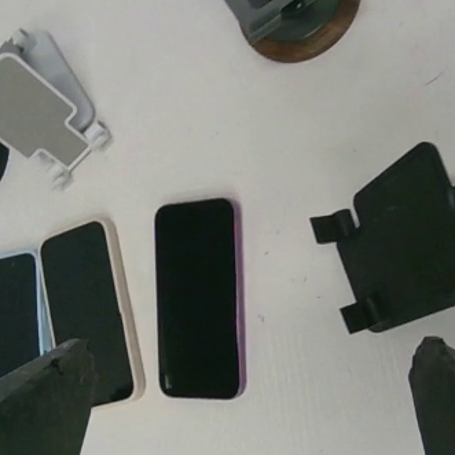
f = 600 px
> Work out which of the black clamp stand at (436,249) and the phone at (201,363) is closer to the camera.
The black clamp stand.
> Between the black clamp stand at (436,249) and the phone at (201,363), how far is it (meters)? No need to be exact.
0.22 m.
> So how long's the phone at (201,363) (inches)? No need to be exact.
6 in.
